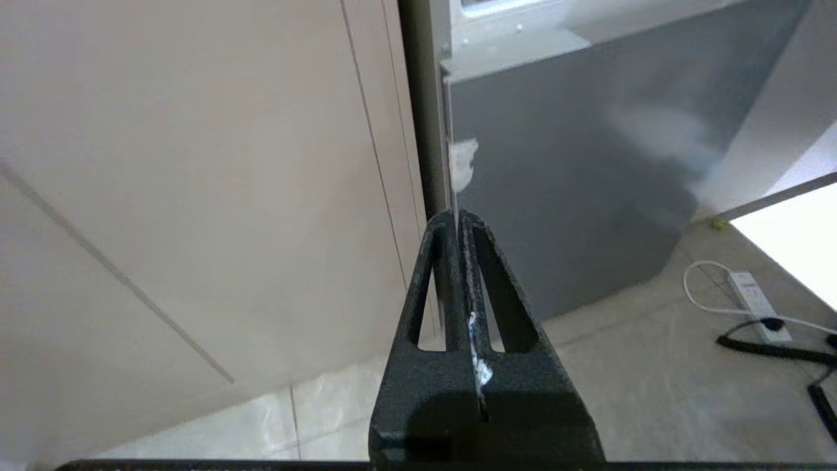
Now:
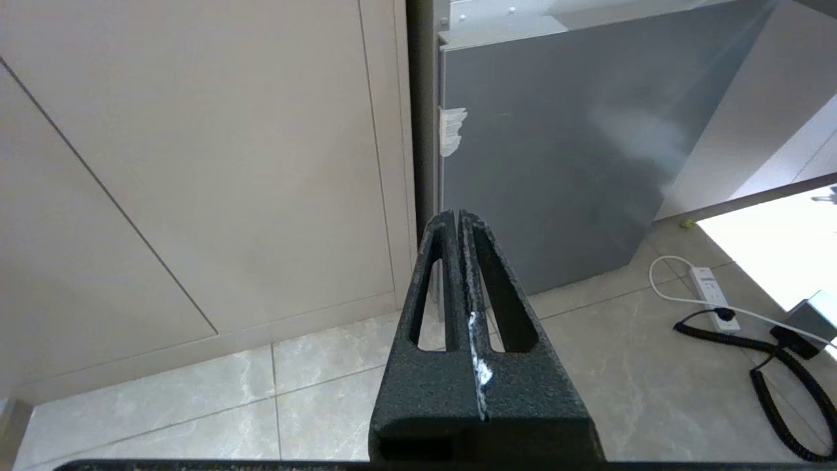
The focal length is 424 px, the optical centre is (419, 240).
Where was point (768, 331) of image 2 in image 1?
[823, 340]
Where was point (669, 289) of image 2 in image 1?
[708, 299]
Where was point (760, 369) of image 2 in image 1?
[819, 384]
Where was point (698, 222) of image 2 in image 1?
[732, 222]
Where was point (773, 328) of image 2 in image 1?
[828, 337]
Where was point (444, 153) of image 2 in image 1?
[457, 186]
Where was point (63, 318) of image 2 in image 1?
[71, 385]
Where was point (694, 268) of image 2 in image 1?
[733, 273]
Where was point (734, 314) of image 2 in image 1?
[783, 323]
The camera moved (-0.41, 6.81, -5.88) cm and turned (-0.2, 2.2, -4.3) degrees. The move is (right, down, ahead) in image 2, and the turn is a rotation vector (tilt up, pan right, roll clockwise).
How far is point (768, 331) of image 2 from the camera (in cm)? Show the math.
In image 1: (823, 340)
Lens distortion: small
With the camera's turn undone = (823, 340) rotated by (0.2, -2.2, 4.3) degrees = (785, 363)
Parallax in y = 363 - 331 = 32 px
Pixels from centre = 363 - 240 = 123 px
Depth = (focal length · move down - pixels from centre · move ahead) / parallax = (424 · 6.81 - 123 · (-5.88)) / 32 = (2887.44 - (-723.24)) / 32 = 3610.68 / 32 = 112.8 cm
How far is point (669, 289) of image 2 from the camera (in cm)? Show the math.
In image 1: (708, 299)
Lens distortion: small
With the camera's turn undone = (708, 299) rotated by (0.2, -2.2, 4.3) degrees = (680, 316)
Parallax in y = 316 - 289 = 27 px
Pixels from centre = 316 - 240 = 76 px
Depth = (focal length · move down - pixels from centre · move ahead) / parallax = (424 · 6.81 - 76 · (-5.88)) / 27 = (2887.44 - (-446.88)) / 27 = 3334.32 / 27 = 123.5 cm
